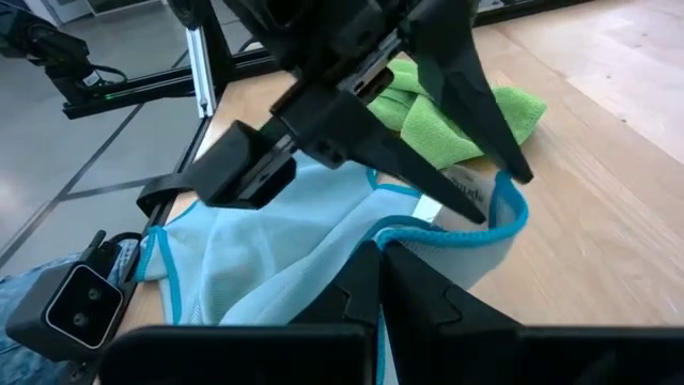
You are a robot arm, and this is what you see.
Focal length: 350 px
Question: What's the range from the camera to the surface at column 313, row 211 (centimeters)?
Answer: About 26.3 cm.

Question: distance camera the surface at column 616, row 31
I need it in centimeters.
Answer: About 42.8 cm.

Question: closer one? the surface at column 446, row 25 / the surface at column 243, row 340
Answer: The surface at column 243, row 340.

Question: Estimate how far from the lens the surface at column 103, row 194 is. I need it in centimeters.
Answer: About 189.9 cm.

